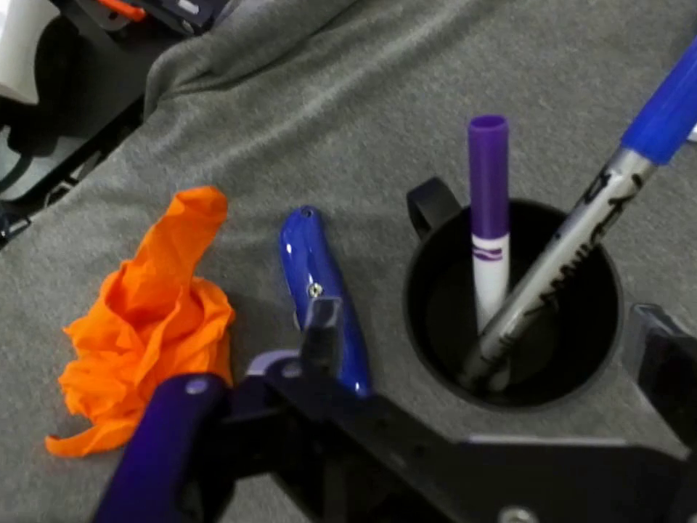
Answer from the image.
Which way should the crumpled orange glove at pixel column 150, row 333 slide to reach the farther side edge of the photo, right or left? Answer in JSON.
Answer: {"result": "right"}
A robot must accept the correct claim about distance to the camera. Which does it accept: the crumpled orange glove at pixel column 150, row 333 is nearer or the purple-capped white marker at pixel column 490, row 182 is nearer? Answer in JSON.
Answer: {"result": "the purple-capped white marker is nearer"}
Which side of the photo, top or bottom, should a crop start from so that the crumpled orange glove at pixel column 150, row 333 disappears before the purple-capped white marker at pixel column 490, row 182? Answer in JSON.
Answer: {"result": "bottom"}
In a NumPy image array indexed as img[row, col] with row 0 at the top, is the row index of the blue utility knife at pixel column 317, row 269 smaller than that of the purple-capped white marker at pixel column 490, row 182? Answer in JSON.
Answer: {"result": "no"}
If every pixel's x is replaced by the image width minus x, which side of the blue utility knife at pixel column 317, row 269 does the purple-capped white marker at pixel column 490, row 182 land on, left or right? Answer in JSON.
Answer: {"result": "left"}
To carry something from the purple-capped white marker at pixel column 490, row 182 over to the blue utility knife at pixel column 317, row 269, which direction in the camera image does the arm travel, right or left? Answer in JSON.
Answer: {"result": "left"}
